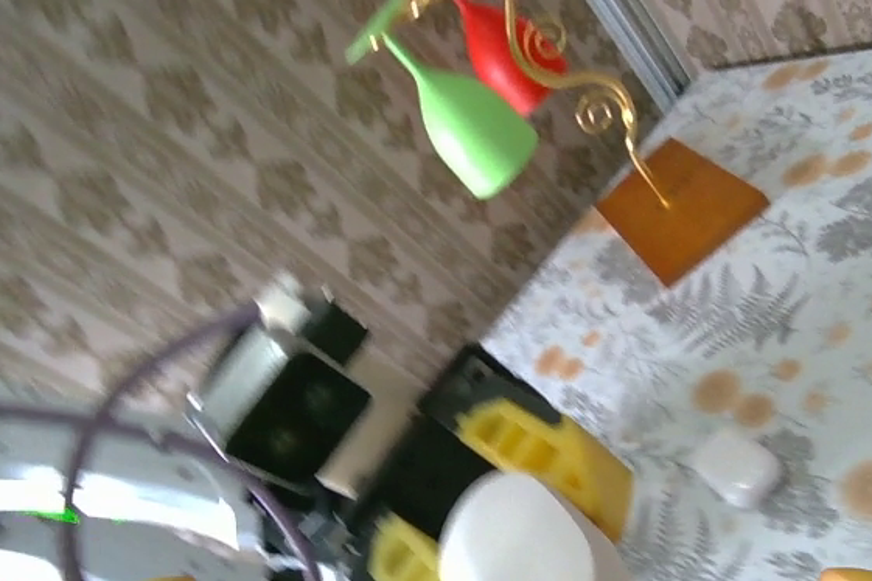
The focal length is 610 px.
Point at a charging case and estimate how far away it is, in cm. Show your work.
Pixel: (735, 466)
Endpoints: (706, 438), (768, 494)
Span in the image = √((768 - 706)² + (494 - 438)²) = 84 px
Real span ≈ 5.7 cm
Distance = focal length · real span / span in the image = 610 · 5.7 / 84 = 41.4 cm
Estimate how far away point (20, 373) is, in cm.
65.7
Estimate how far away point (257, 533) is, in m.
0.339
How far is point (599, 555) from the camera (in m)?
0.143
